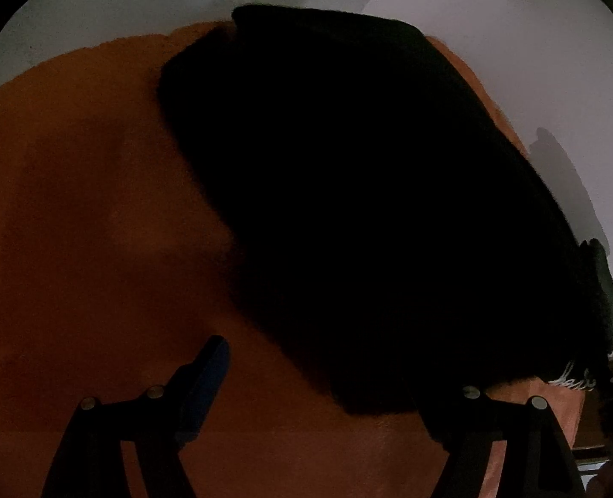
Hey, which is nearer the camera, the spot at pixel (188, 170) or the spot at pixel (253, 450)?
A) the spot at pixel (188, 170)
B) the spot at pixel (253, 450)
B)
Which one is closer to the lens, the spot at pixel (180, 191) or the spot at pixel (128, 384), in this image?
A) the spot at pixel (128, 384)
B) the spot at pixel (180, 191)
A)
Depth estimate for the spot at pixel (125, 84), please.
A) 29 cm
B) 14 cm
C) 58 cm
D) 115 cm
B)
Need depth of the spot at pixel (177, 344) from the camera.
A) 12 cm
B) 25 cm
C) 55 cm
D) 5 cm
A)
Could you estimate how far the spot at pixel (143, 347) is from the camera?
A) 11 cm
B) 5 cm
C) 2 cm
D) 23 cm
A)
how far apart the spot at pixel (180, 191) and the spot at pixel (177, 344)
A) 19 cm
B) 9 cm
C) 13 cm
B)
